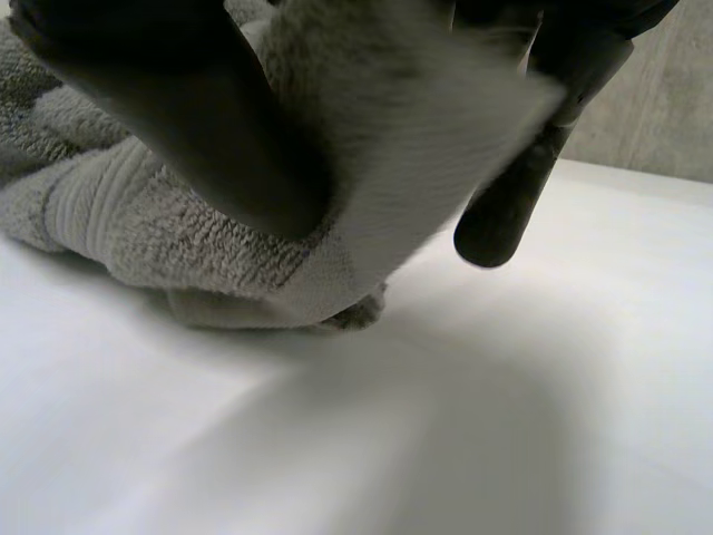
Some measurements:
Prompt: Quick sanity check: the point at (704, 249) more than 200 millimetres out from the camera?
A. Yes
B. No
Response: A.

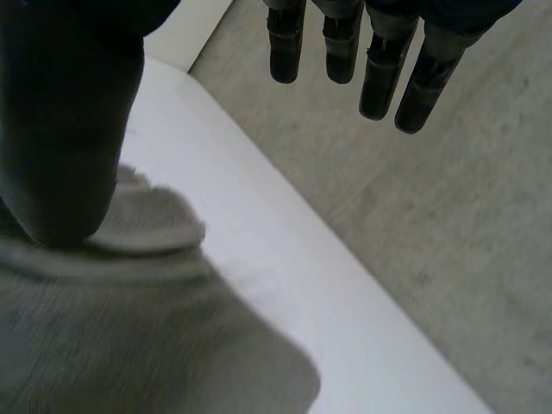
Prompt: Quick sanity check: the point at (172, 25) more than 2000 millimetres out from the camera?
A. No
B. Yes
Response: A.

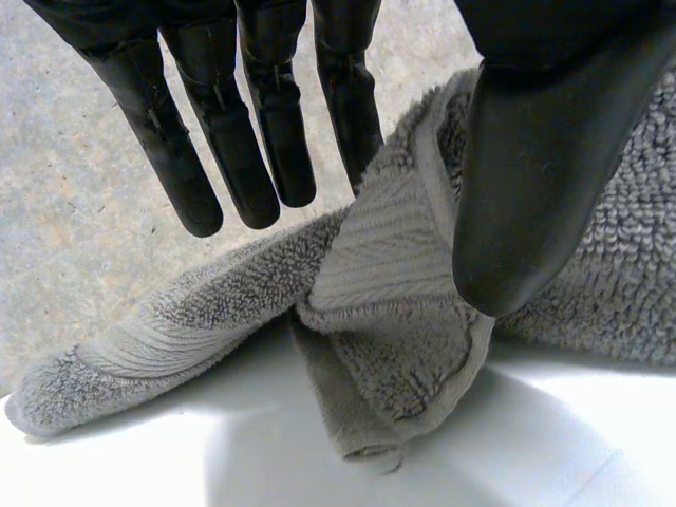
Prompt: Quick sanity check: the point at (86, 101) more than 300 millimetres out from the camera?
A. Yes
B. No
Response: A.

